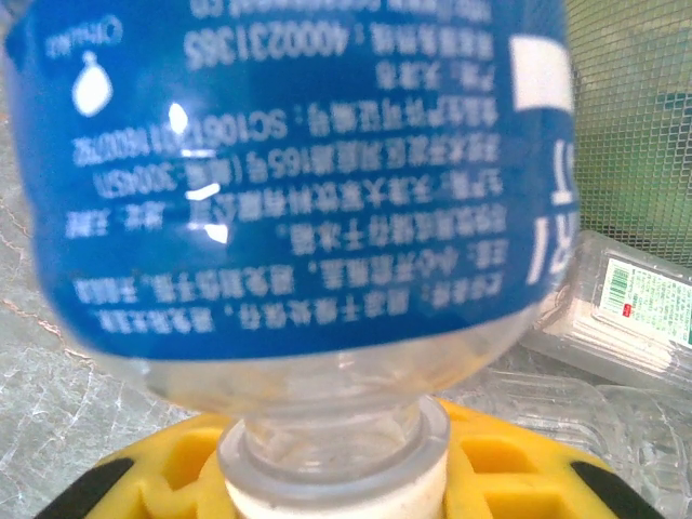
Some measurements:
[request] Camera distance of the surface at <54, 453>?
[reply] 21.1 centimeters
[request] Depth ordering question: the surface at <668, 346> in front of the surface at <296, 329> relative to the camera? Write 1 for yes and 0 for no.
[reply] 0
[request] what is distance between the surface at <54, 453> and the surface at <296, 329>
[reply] 23.5 centimeters
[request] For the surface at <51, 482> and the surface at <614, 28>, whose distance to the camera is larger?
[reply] the surface at <51, 482>
